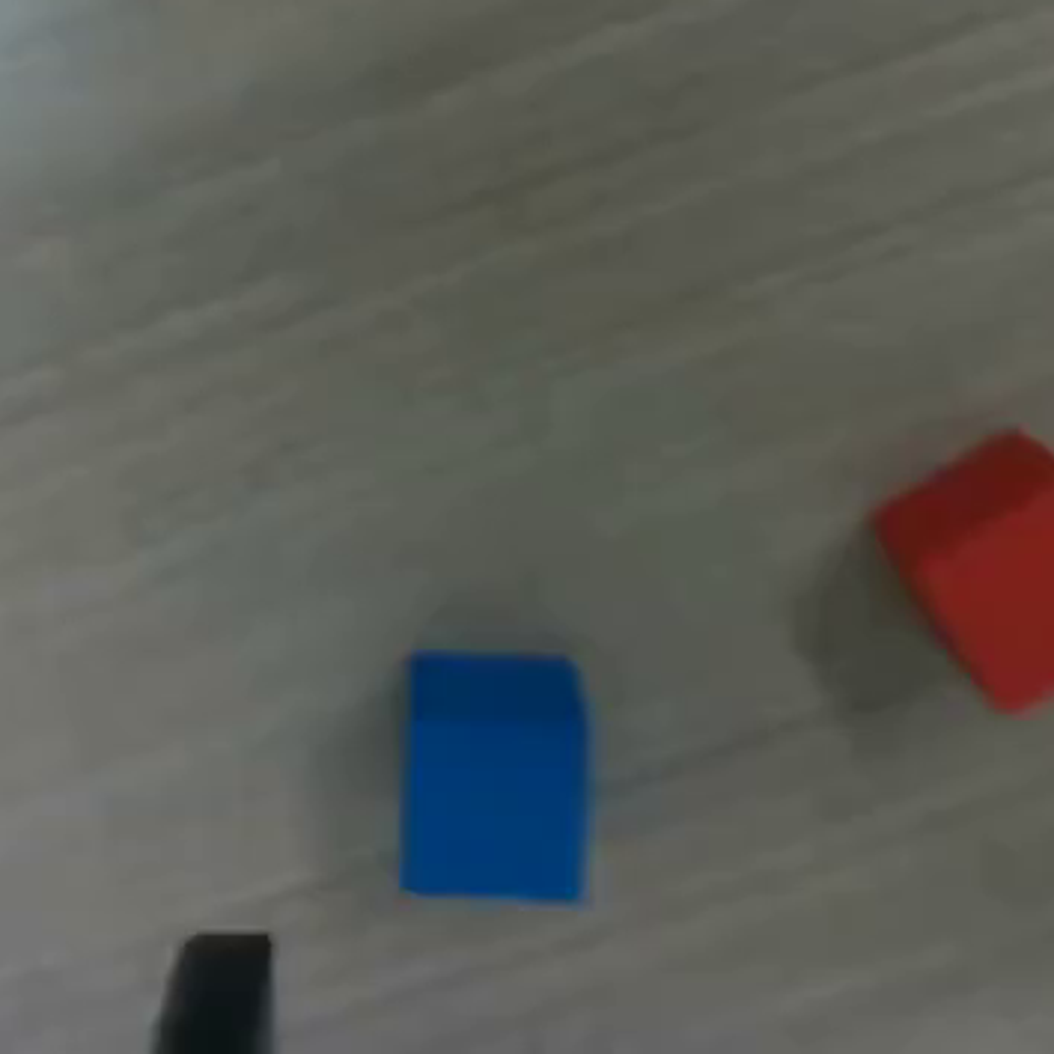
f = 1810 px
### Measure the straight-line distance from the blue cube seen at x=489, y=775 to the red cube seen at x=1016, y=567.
approximately 7.6 cm

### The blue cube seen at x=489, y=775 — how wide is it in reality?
approximately 2.5 cm

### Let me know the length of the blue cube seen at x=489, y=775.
approximately 3.5 cm

